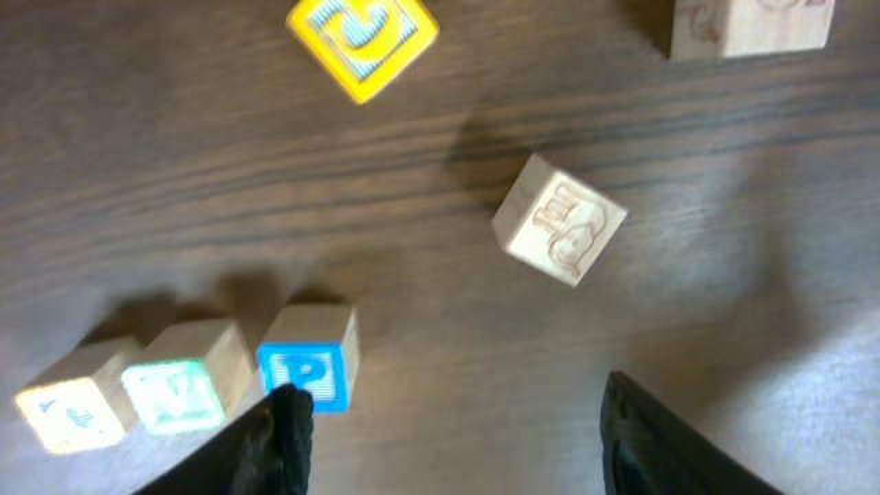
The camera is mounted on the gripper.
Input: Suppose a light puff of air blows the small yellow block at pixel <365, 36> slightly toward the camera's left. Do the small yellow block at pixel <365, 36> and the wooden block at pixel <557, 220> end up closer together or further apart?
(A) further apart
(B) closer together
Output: (A)
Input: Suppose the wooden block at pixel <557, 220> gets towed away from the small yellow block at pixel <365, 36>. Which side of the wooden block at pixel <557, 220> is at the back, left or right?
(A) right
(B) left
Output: (B)
